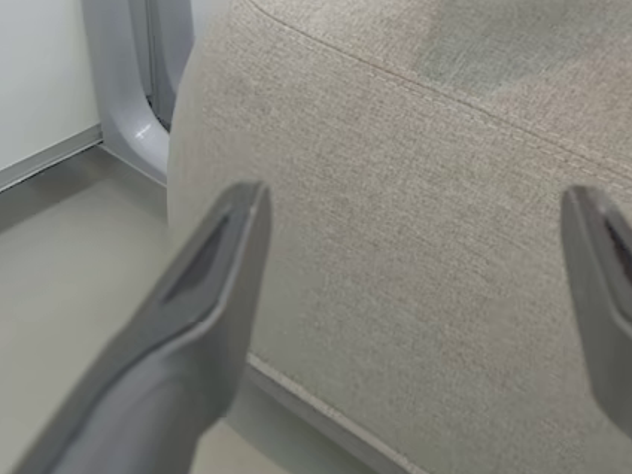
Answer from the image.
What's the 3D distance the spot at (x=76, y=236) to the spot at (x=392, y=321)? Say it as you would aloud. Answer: Forty-three centimetres
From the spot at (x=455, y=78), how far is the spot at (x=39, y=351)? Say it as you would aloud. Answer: Forty-three centimetres
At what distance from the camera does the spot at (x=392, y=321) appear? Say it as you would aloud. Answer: Thirty-six centimetres
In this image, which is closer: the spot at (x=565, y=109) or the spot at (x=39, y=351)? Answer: The spot at (x=565, y=109)
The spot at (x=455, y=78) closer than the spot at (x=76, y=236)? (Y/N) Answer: Y
